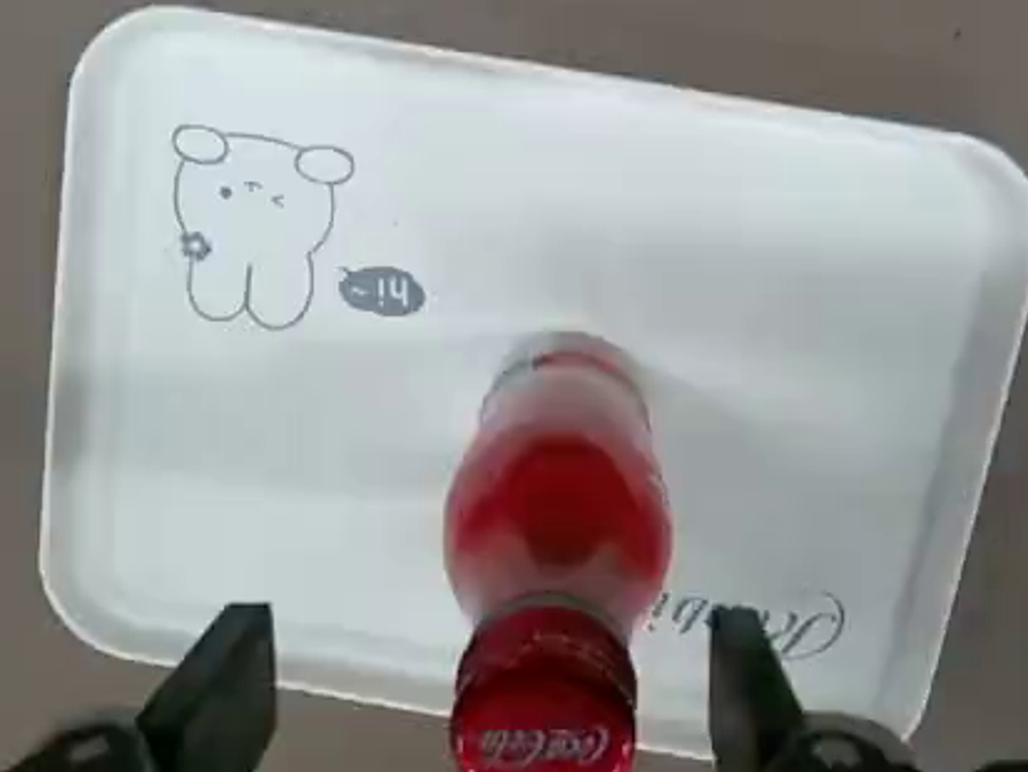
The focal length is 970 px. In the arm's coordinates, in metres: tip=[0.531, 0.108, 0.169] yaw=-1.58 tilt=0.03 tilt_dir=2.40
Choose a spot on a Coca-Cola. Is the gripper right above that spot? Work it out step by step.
Coca-Cola: pixel (556, 511)
Spot straight below the gripper: (495, 638)
Offset right in the picture ≈ 0.009 m
Offset up in the picture ≈ 0.008 m
Picture right, in the arm's axes = (cos(yaw), sin(yaw)) = (cos(-1.58), sin(-1.58)) = (-0.009, -1.000)
Picture up, in the arm's axes = (-sin(yaw), cos(yaw)) = (1.000, -0.009)
Move = offset right · picture right + offset up · picture up = 0.009 · (-0.009, -1.000) + 0.008 · (1.000, -0.009) = (0.008, -0.009) m
Goal = tip + move = (0.531, 0.108) + (0.008, -0.009) = (0.539, 0.099) m
Length of the move = √(0.008² + (-0.009)²) = 0.012 m
Lined up (within 0.02 m)? 0.012 < 0.02, so yes
